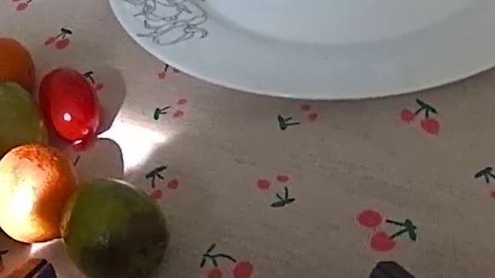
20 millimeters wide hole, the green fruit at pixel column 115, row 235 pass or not No
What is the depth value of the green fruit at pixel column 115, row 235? 0.170 meters
